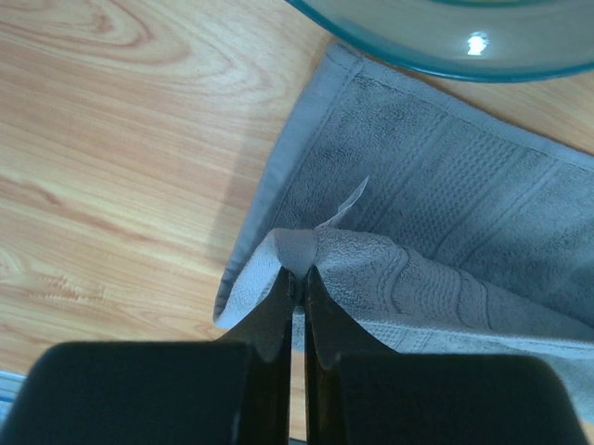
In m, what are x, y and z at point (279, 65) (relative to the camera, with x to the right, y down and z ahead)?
(-0.010, -0.071, 0.159)

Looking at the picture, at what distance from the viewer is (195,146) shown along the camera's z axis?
0.187 m

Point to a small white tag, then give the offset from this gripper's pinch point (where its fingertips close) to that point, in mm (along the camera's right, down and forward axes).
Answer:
[348,199], offset (26, -34, 48)

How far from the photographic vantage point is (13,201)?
219mm

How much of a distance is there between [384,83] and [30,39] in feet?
0.519

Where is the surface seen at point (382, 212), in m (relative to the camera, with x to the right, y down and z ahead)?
(0.044, -0.007, 0.202)

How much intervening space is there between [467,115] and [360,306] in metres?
0.102

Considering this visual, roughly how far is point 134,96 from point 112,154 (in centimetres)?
3.8

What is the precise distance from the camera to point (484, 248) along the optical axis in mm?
216

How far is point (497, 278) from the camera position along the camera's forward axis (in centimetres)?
23.0

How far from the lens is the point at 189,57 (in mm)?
159

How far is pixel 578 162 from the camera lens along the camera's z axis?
178 millimetres

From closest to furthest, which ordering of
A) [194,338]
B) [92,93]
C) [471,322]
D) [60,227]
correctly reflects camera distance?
[92,93]
[471,322]
[60,227]
[194,338]

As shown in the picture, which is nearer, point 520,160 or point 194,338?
point 520,160

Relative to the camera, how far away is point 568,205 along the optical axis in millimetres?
196

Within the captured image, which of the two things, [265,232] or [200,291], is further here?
[200,291]

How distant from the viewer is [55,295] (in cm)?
27.6

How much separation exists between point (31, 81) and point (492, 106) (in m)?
0.217
